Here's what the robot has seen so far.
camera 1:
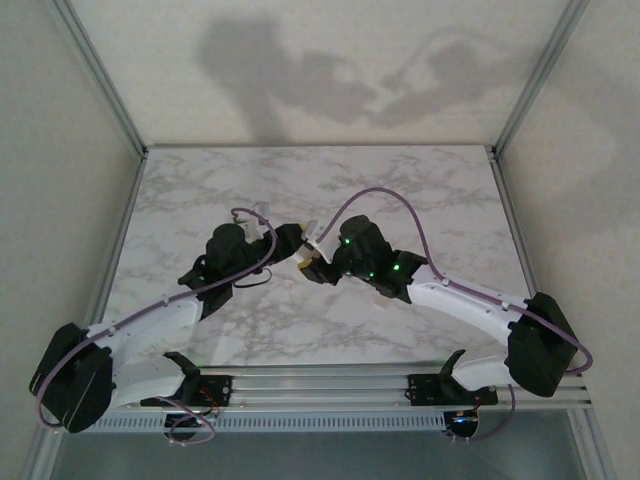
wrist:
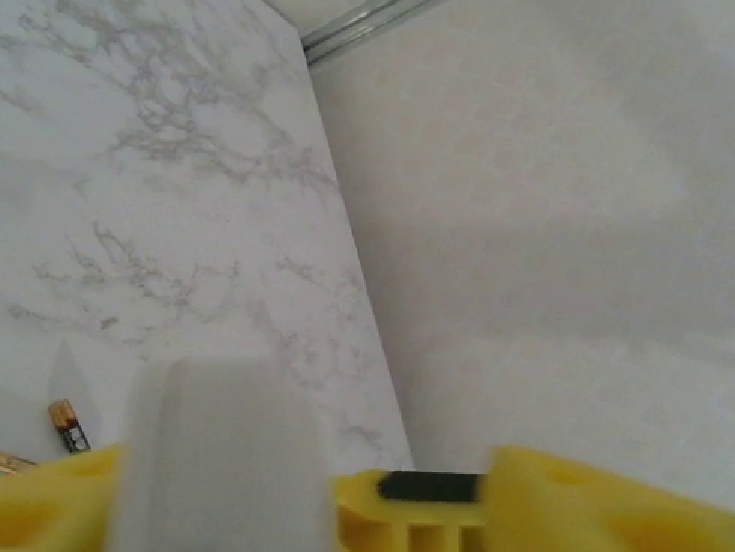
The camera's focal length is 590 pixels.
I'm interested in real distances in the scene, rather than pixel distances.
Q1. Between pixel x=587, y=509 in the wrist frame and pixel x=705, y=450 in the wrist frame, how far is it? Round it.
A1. 27 in.

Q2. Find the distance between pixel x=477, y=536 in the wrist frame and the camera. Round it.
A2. 5 in.

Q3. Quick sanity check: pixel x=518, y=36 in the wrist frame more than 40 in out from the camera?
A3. Nope.

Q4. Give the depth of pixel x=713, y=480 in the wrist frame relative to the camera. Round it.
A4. 25 in.

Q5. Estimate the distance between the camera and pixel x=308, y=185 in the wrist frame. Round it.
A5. 26 in.

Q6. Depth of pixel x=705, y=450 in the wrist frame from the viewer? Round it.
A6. 25 in.

